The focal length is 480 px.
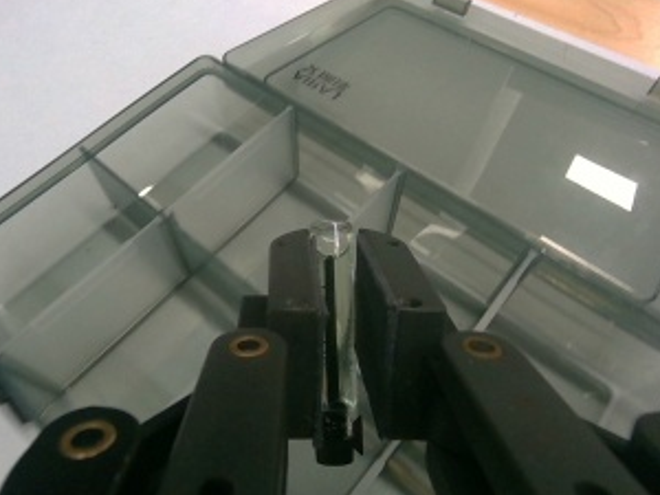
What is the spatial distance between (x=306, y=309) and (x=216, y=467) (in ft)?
0.107

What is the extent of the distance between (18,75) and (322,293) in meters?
0.254

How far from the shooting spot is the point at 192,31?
10.47 inches

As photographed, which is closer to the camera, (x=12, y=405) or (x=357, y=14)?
(x=12, y=405)

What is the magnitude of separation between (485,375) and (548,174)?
17.4 cm

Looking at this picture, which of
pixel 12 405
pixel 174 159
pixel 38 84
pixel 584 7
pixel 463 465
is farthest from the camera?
pixel 584 7

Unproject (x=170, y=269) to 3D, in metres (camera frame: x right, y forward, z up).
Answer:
(-0.058, 0.170, -0.008)

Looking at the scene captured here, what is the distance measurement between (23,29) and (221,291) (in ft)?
0.726

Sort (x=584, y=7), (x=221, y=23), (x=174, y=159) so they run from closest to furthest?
1. (x=174, y=159)
2. (x=221, y=23)
3. (x=584, y=7)

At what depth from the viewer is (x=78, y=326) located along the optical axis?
0.147 m

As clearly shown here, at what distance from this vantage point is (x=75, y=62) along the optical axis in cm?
25.1

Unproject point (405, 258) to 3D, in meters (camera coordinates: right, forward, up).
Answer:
(0.014, 0.093, -0.002)

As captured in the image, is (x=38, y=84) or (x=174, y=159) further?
(x=38, y=84)

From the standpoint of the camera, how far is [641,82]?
0.773 ft

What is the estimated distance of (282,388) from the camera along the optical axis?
0.062 metres

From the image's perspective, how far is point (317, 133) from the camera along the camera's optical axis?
0.181 m

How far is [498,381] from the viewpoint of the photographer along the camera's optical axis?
6.5 cm

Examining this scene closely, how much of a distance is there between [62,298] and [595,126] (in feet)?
0.769

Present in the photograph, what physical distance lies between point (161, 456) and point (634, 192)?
218 millimetres

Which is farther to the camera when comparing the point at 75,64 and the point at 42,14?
the point at 42,14

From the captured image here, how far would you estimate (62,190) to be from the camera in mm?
168

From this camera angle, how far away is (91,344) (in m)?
0.157

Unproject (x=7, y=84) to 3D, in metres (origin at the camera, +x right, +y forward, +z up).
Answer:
(-0.173, 0.242, 0.088)
